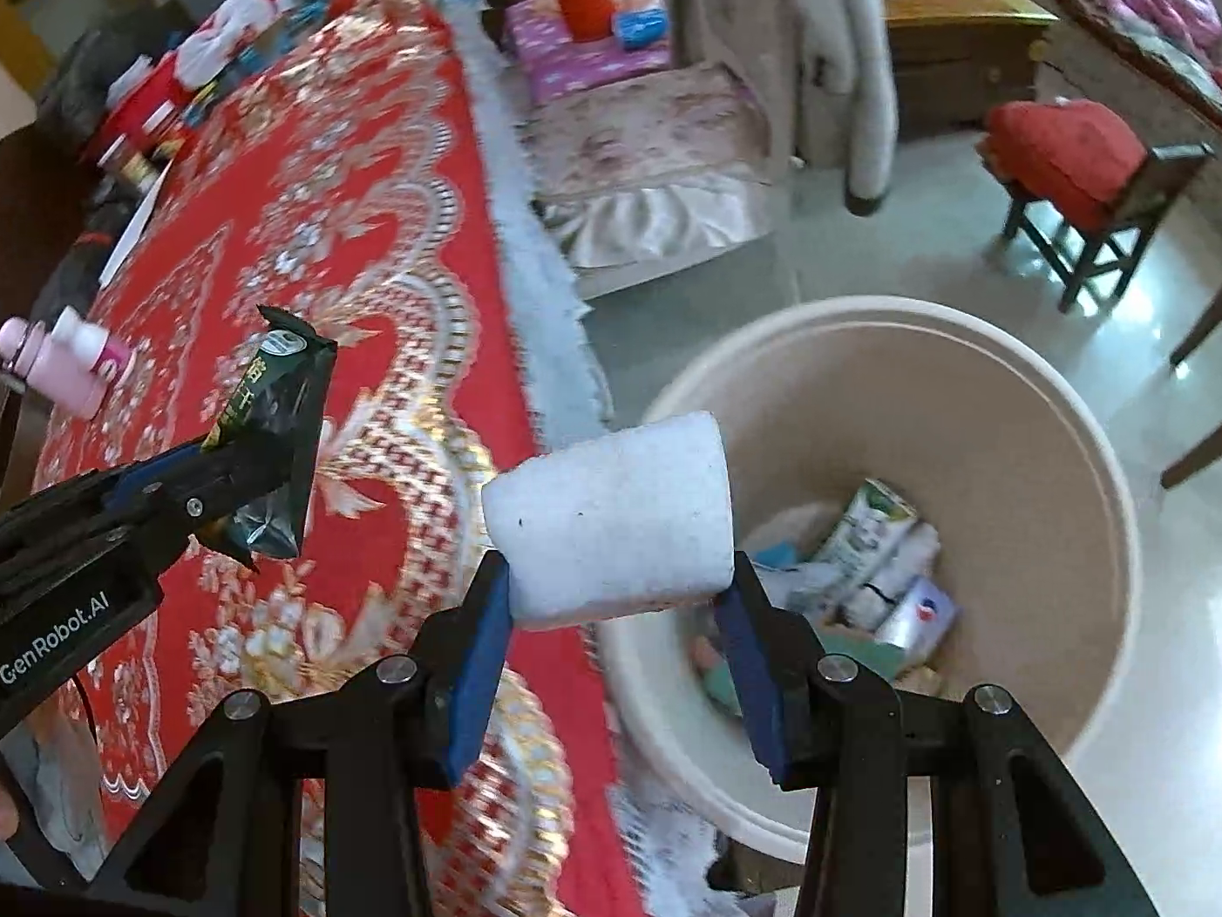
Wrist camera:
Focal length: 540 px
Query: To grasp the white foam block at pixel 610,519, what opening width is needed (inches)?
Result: Around 2.0 inches
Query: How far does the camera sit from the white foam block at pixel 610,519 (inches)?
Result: Around 4.4 inches
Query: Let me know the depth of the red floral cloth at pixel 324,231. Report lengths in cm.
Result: Around 34.9 centimetres
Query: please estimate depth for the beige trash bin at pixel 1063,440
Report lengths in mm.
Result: Around 200 millimetres
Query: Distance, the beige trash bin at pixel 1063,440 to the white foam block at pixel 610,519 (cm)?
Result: Around 24.8 centimetres
